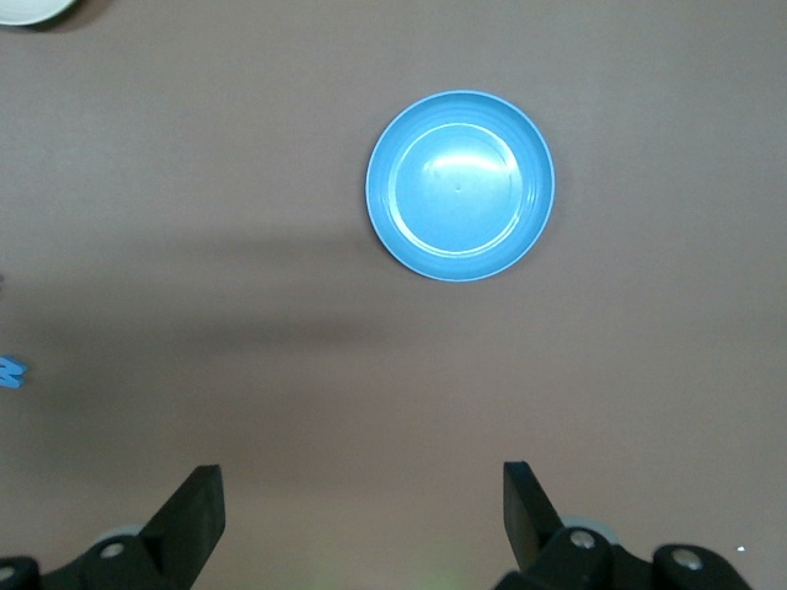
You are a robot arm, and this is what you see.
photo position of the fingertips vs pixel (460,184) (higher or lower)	lower
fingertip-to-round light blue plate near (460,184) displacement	8.4 centimeters to the right, 13.9 centimeters up, 36.7 centimeters forward
